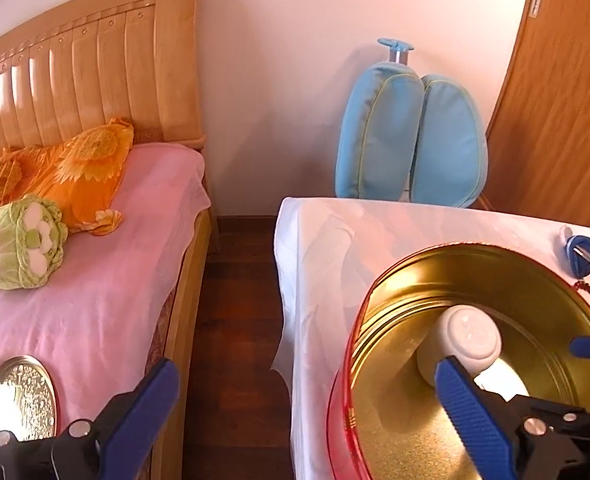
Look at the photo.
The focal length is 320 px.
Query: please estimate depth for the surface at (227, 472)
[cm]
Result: 71.9 cm.
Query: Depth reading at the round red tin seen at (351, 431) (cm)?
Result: 13.7 cm.
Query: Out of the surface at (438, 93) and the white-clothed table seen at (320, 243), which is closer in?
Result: The white-clothed table seen at (320, 243).
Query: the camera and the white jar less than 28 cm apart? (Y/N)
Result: Y.
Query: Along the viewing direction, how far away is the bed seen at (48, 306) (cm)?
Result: 51.6 cm.
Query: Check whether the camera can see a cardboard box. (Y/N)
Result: N.
